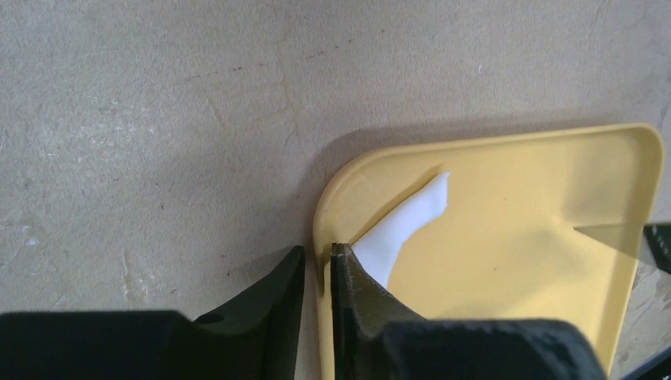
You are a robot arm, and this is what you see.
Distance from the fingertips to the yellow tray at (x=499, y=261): 0.110 meters.
